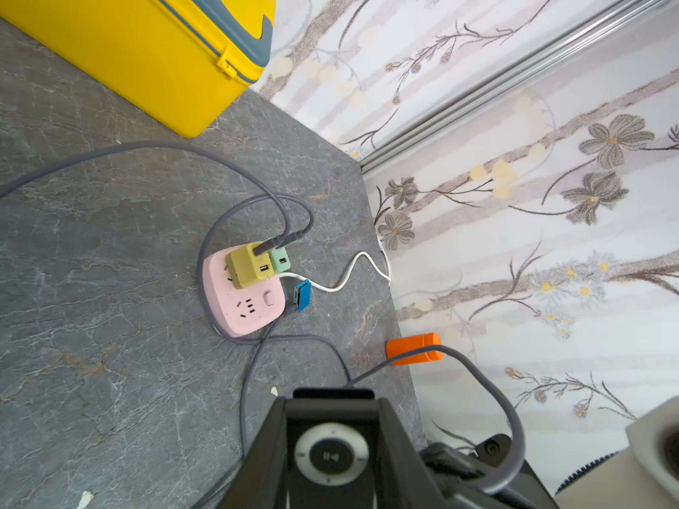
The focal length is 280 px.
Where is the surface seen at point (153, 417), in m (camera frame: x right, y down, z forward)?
(-0.167, 0.137, 0.250)

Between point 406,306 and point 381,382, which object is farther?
point 406,306

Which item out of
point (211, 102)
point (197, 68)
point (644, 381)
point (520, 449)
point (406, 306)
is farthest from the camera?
point (406, 306)

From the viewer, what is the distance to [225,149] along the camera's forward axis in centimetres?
41.3

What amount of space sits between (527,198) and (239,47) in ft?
2.168

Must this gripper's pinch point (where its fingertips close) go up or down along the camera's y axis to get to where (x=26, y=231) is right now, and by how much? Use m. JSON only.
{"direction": "up", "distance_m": 0.066}

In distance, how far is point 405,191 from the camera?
2.724 ft

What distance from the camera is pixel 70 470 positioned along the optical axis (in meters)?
0.200

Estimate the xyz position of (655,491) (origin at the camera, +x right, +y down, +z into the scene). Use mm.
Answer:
(133, 94, 125)

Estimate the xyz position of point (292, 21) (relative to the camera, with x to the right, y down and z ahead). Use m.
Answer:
(-0.078, -0.357, 0.461)

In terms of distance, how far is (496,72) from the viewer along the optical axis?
2.295 ft

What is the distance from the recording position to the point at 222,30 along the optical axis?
25.7cm

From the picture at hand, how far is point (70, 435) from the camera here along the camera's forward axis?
0.205 metres

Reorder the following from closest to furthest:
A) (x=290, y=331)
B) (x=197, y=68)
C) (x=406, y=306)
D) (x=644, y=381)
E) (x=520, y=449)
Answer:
(x=520, y=449) → (x=197, y=68) → (x=290, y=331) → (x=644, y=381) → (x=406, y=306)

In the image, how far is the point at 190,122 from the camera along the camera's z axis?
338 millimetres

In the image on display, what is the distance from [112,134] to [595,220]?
2.695 ft

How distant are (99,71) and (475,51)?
27.15 inches

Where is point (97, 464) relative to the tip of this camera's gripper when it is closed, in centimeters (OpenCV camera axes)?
(-18.2, 10.1, 11.7)

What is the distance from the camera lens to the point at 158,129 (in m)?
0.333

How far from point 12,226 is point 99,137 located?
0.113m

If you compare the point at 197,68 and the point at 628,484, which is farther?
the point at 197,68

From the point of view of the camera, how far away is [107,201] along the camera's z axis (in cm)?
26.7

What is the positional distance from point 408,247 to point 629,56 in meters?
0.574

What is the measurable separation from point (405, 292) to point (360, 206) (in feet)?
0.842

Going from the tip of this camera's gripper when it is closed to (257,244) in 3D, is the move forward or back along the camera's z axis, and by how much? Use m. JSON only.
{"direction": "forward", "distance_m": 0.214}

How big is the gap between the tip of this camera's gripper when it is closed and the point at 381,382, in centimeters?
53.8

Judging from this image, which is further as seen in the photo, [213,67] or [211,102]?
[211,102]
